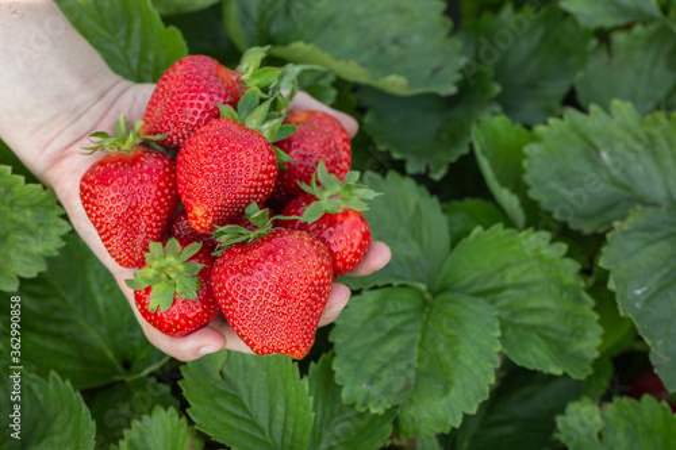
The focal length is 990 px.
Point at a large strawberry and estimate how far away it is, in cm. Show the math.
Pixel: (272, 287)
Edge pixels: (253, 215), (292, 357)
Size in pixels = sqrt((292 - 253)^2 + (357 - 215)^2) = 147 px
Physical size ≈ 5.1 cm
Distance = focal length * physical size / size in pixels = 990 * 5.1 / 147 = 34.3 cm
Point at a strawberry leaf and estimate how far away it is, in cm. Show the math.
Pixel: (417, 356)
Edge pixels: (335, 347), (498, 364)
Size in pixels = sqrt((498 - 335)^2 + (364 - 347)^2) = 164 px
Physical size ≈ 6.6 cm
Distance = focal length * physical size / size in pixels = 990 * 6.6 / 164 = 39.8 cm
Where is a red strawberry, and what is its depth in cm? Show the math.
Pixel: (129, 193)
Edge pixels: (123, 116), (131, 266)
Size in pixels = sqrt((131 - 123)^2 + (266 - 116)^2) = 150 px
Physical size ≈ 5.4 cm
Distance = focal length * physical size / size in pixels = 990 * 5.4 / 150 = 35.6 cm
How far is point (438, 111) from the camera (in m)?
0.510
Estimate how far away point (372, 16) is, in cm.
48.2
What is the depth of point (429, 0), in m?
0.486
